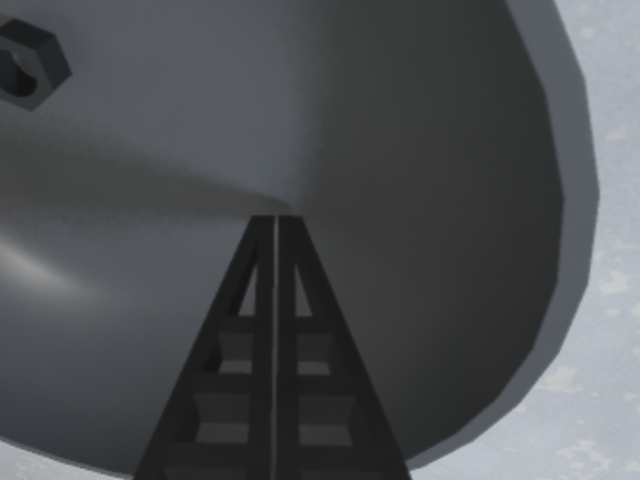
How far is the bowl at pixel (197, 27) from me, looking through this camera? The depth is 3.0 inches.
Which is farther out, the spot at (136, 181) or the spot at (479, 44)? The farther one is the spot at (136, 181).
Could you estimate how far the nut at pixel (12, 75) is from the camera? Roughly 3.3 inches from the viewpoint.
